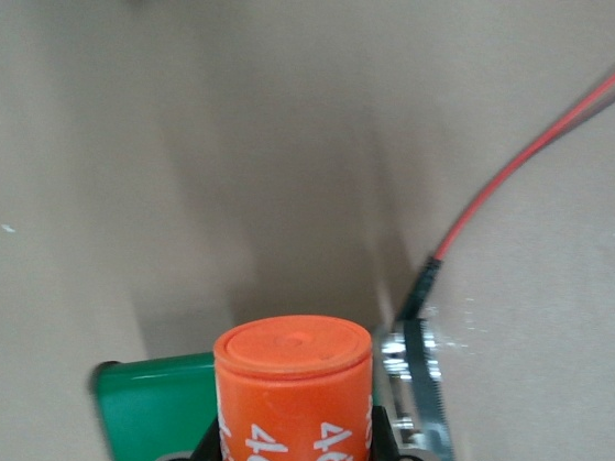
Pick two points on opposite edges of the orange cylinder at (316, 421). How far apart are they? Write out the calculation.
Physical span ~ 4.3 cm
Edges: (219, 421), (370, 421)
Apparent span = 370 - 219 = 151 px
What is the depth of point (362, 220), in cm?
24.3
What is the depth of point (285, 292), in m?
0.26
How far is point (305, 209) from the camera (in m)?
0.25
